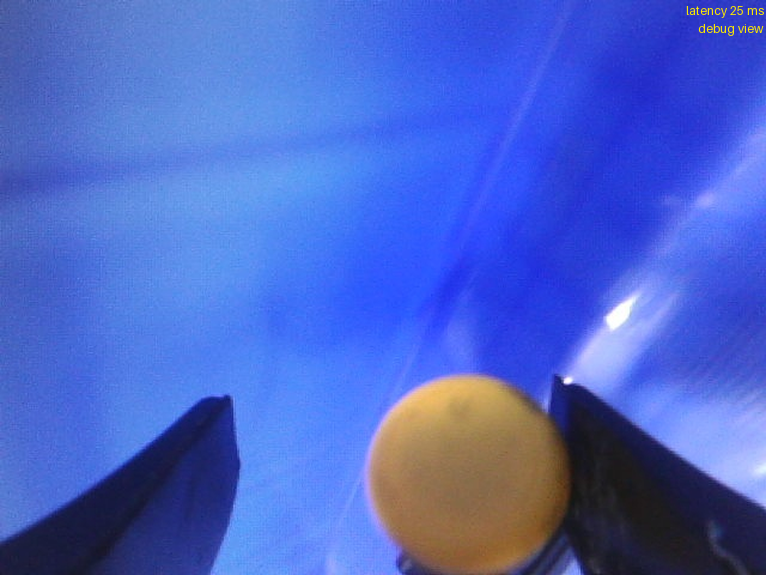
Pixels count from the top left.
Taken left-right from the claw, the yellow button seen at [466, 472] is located 1.2 cm right.
